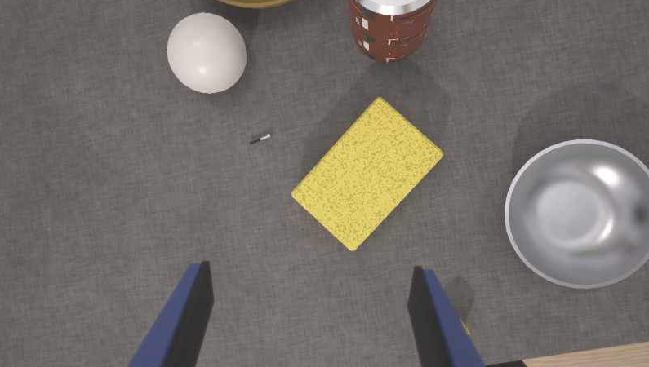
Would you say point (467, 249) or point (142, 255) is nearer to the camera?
point (467, 249)

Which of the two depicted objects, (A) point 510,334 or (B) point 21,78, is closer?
(A) point 510,334

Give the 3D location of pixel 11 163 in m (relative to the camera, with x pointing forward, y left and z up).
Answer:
(0.439, 0.316, 0.020)

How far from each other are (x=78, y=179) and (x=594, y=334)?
1.626 feet

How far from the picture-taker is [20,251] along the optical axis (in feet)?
1.439

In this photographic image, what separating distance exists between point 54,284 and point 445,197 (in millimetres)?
391

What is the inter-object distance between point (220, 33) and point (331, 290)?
242mm

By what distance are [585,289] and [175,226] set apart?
0.372m

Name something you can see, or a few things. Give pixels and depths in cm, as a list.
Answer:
- ball (206, 53): 34.9 cm
- can (390, 21): 29.0 cm
- bolt (261, 139): 40.5 cm
- bowl (584, 214): 37.4 cm
- sponge (366, 174): 36.6 cm

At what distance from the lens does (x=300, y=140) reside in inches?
15.95

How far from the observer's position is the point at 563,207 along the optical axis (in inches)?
14.80

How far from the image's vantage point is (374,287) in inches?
15.69

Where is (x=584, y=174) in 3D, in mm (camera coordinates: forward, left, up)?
(373, -218, 7)

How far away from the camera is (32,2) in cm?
43.5

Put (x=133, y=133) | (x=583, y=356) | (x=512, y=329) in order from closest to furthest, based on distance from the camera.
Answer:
(x=512, y=329) < (x=133, y=133) < (x=583, y=356)

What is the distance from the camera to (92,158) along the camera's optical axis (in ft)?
1.407

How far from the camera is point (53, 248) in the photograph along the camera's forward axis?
0.434 meters

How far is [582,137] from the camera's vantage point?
378mm
